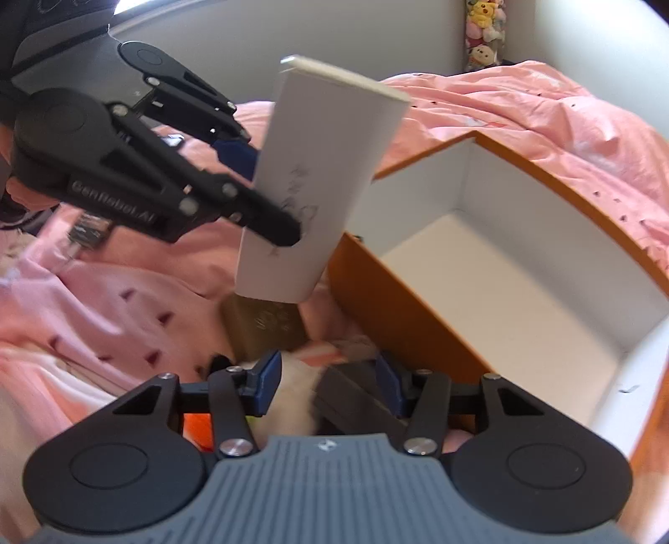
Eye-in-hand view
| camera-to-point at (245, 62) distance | 1075 millimetres |
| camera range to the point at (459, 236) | 355 millimetres |
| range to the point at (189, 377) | 217 millimetres |
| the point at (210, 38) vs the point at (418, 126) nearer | The point at (418, 126) |
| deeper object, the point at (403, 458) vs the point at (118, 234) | The point at (118, 234) |
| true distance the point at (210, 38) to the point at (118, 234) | 1200 millimetres |
